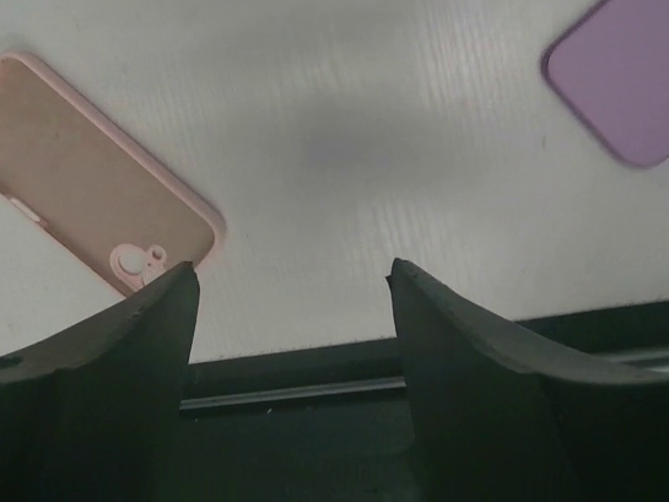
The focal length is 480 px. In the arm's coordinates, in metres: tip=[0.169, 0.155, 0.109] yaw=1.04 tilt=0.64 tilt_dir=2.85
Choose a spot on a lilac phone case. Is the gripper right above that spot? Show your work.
Lilac phone case: at (620, 66)
Spot straight below the gripper: (332, 197)
Offset right in the image: about 0.122 m
Offset up in the image: about 0.062 m
Image right, in the arm's axes = (cos(yaw), sin(yaw)) = (cos(1.04), sin(1.04)) = (0.506, 0.862)
Image up, in the arm's axes = (-sin(yaw), cos(yaw)) = (-0.862, 0.506)
Move = offset right * image right + offset up * image up = 0.122 * (0.506, 0.862) + 0.062 * (-0.862, 0.506) = (0.008, 0.137) m
New position = tip + move = (0.169, 0.155) + (0.008, 0.137) = (0.177, 0.292) m
Distance to move = sqrt(0.008^2 + 0.137^2) = 0.137 m
Lined up (within 0.02 m)? 0.137 >= 0.02, so no
